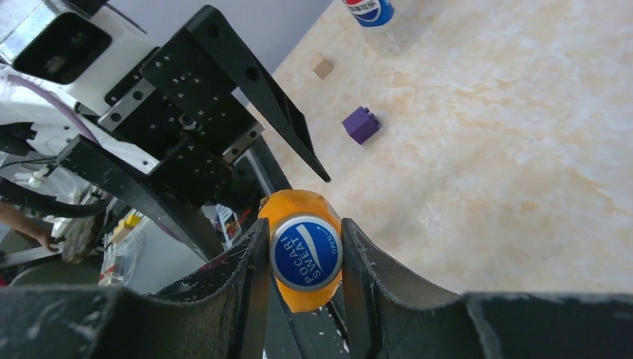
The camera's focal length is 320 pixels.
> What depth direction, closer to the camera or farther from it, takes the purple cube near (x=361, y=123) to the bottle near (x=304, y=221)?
Closer.
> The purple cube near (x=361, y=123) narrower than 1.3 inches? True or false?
False.
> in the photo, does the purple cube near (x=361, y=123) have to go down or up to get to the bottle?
Down.
